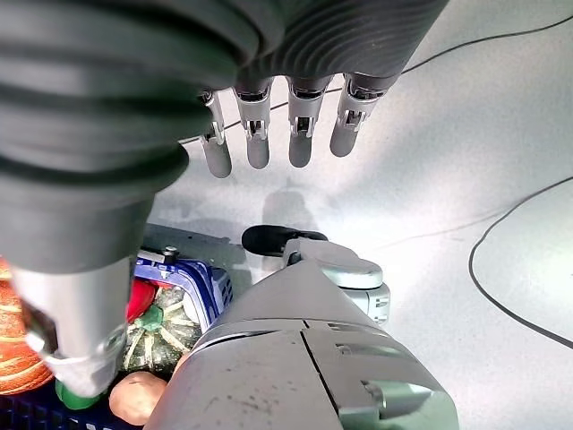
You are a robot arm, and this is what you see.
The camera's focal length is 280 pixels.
Say the depth of the spot at x=443, y=295. Tell me briefly. Answer: Depth: 605mm.
Guess how far the spot at x=182, y=308 is from the lens. Tell me briefly. Answer: Depth: 464mm.
Judge whether the spot at x=565, y=154 lies more than 1000mm away from the camera. Answer: No.
is the spot at x=415, y=144 behind the spot at x=182, y=351 depth-wise Answer: Yes.
How far from the camera would you say the spot at x=534, y=157 is? Answer in a sentence. Answer: The camera is 584mm from the spot at x=534, y=157.
please estimate depth for the spot at x=536, y=192
Tell me briefly. Answer: Estimated at 584mm.
what is distance between the spot at x=182, y=308 and the spot at x=565, y=154
Tell me briefly. Answer: Roughly 812mm.
